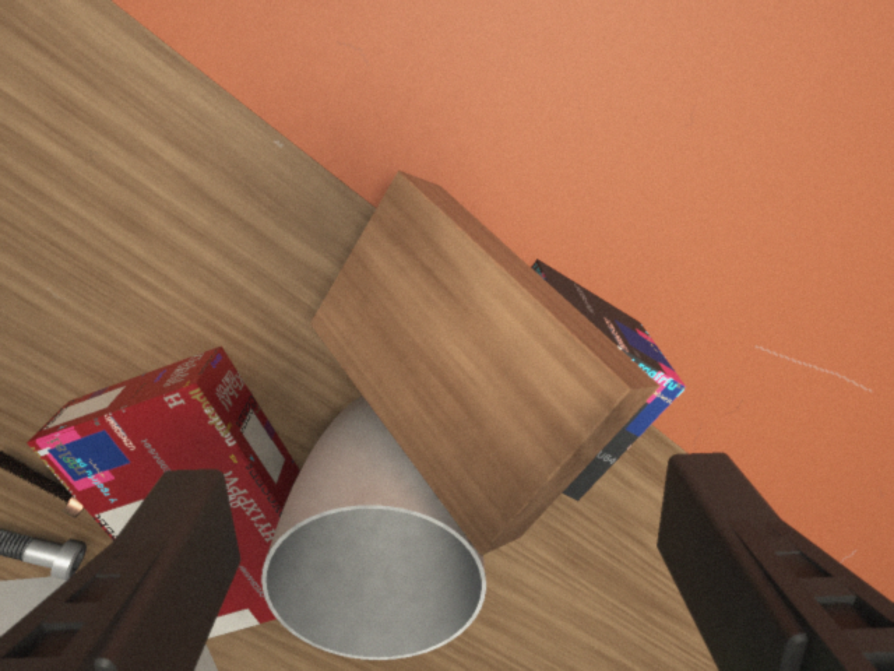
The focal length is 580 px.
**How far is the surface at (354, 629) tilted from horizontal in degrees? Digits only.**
89

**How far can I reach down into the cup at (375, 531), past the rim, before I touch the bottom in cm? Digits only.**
6.4

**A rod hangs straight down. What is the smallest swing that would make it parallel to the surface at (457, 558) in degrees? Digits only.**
4

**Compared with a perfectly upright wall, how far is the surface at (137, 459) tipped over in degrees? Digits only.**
90

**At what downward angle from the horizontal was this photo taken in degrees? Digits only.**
63

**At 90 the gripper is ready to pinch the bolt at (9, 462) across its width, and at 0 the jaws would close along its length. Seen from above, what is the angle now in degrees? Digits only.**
44

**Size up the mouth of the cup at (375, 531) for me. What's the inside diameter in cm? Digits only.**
6.1

